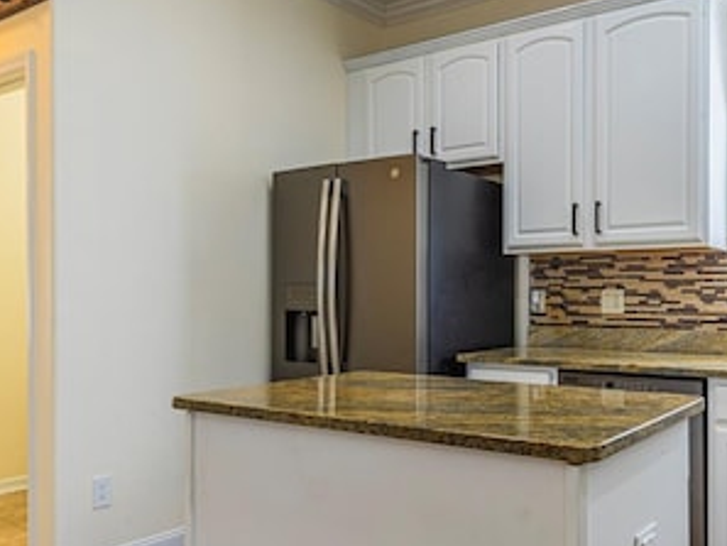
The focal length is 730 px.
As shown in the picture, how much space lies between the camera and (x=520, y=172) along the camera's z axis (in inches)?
131

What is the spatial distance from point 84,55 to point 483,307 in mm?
1917

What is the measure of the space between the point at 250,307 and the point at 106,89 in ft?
3.73

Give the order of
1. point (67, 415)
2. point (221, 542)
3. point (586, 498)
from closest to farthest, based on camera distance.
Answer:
point (586, 498) < point (221, 542) < point (67, 415)

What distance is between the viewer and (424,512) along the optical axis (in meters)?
1.38

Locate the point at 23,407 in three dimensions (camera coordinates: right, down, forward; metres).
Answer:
(-1.99, 0.82, 4.80)

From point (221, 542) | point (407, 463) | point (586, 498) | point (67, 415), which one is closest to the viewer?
point (586, 498)

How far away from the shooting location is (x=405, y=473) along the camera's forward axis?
1.41 meters

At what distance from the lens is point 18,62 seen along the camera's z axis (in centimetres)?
313

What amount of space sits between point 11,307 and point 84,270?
2.07 meters

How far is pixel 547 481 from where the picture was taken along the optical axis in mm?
1201

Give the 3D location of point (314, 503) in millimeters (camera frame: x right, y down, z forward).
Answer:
(-93, 485, 1565)

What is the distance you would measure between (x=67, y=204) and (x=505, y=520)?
227 cm

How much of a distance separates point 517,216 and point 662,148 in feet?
2.39

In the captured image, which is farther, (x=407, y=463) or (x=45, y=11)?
(x=45, y=11)

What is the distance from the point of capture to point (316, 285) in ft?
11.2

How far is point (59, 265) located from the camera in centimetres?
293

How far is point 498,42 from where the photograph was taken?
3.41 m

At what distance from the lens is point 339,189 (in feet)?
10.9

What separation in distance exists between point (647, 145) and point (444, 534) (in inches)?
84.3

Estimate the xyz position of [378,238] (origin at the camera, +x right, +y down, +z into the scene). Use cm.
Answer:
(8, -14, 317)

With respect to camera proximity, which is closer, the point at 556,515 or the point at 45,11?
the point at 556,515

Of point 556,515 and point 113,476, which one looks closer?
point 556,515
